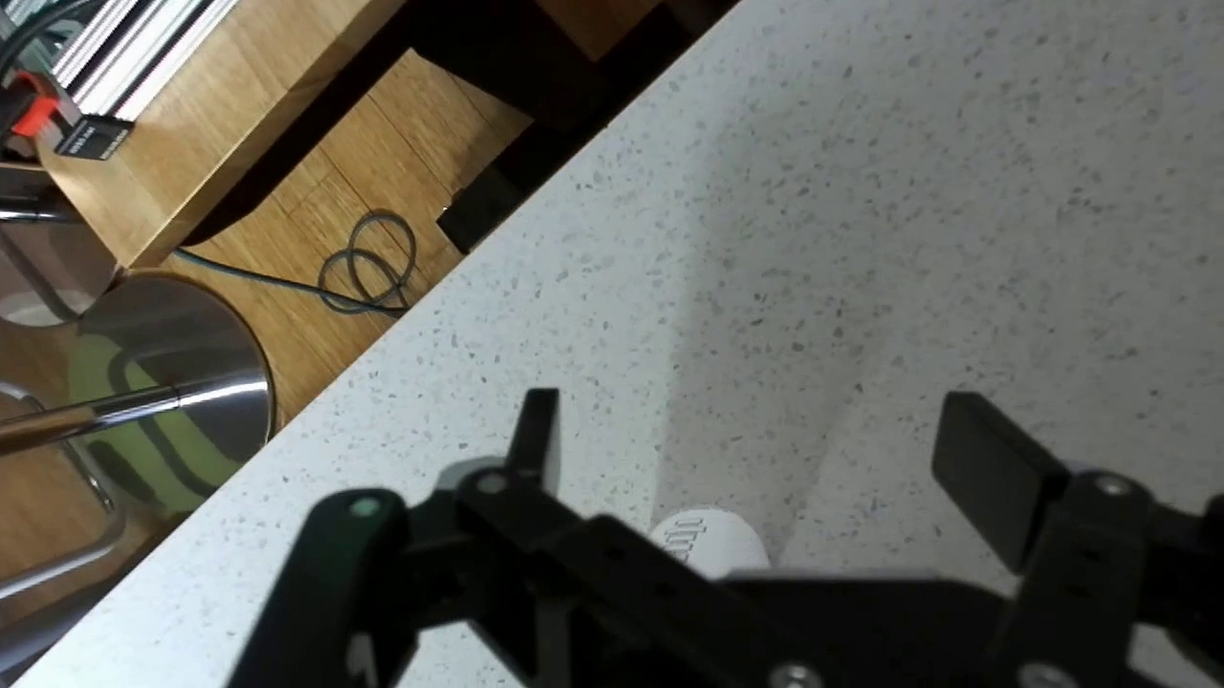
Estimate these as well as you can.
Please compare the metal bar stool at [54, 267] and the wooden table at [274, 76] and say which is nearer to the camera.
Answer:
wooden table
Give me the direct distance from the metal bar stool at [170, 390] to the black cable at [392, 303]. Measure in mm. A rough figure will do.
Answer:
510
